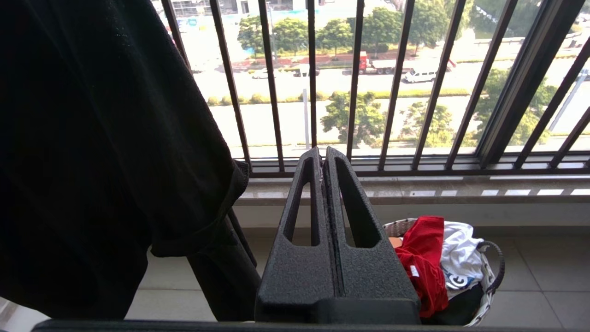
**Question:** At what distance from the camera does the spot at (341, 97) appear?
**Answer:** 984 millimeters

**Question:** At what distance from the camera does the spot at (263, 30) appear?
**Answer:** 828 millimeters

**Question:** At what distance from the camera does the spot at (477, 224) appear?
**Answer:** 1206 millimeters

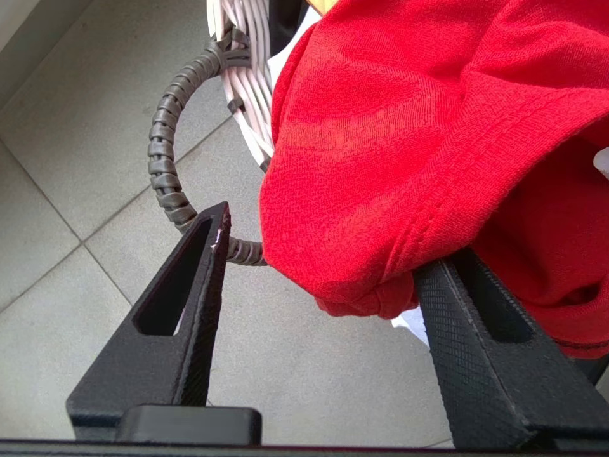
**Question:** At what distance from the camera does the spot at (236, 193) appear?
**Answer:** 622 millimeters

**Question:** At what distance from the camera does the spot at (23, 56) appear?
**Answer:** 544 millimeters

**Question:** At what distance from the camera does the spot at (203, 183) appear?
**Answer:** 622 millimeters

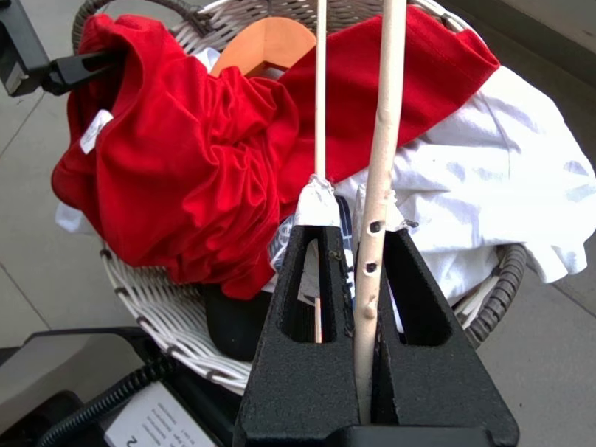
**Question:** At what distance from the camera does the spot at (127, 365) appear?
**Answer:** 518 millimeters

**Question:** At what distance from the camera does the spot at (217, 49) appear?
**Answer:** 471 millimeters

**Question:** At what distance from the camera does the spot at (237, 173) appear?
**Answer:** 333 millimeters

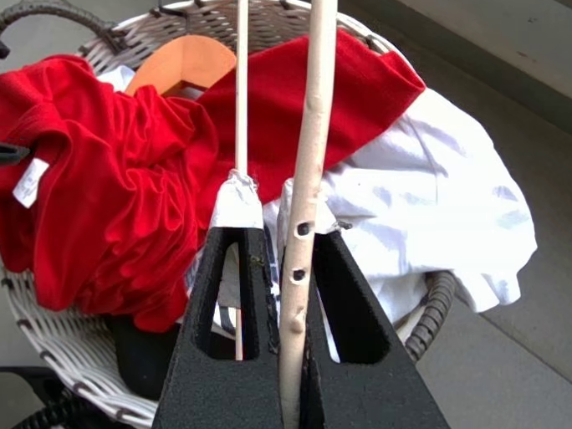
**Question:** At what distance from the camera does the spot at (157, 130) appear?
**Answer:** 385 millimeters

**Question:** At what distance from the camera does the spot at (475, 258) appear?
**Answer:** 334 millimeters

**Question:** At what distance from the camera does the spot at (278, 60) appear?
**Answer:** 361 millimeters

